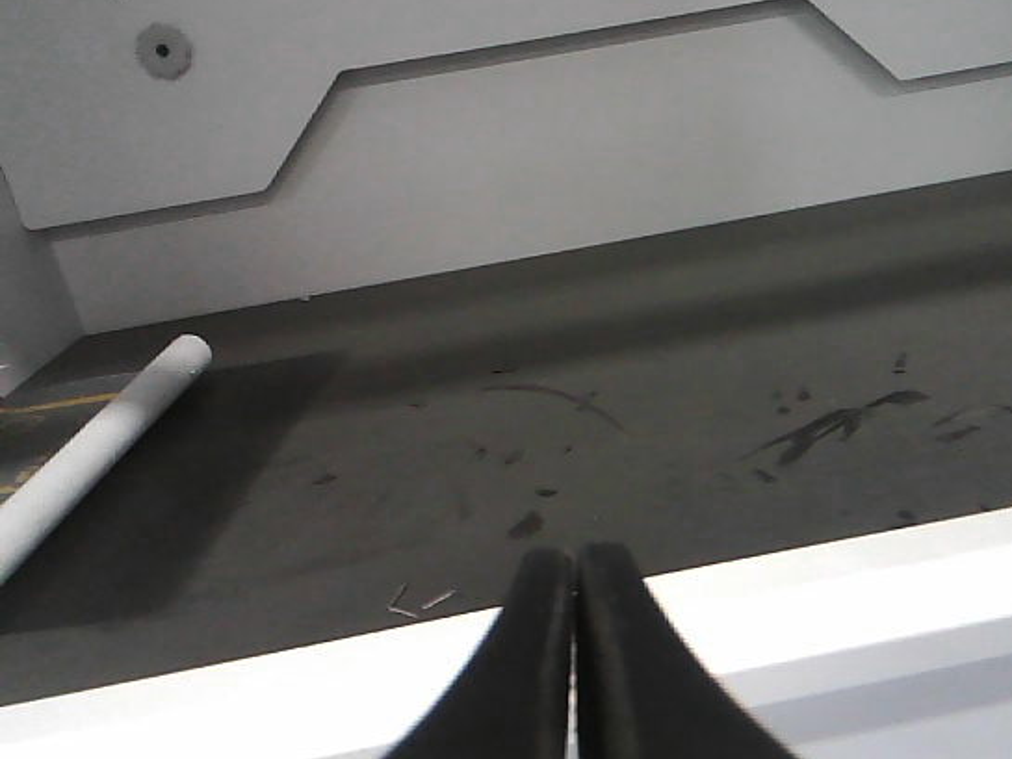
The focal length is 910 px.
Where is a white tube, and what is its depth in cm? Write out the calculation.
Position in the image: (30, 513)
Opposite edges: (75, 437), (109, 468)
Size in the image = sqrt((109 - 75)**2 + (468 - 437)**2) = 46 px
Real size ~ 3.0 cm
Distance from the camera = focal length * real size / size in the image = 910 * 3.0 / 46 = 59.3 cm
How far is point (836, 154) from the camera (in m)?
1.088
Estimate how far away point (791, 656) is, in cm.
35.8
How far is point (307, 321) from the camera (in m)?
0.969
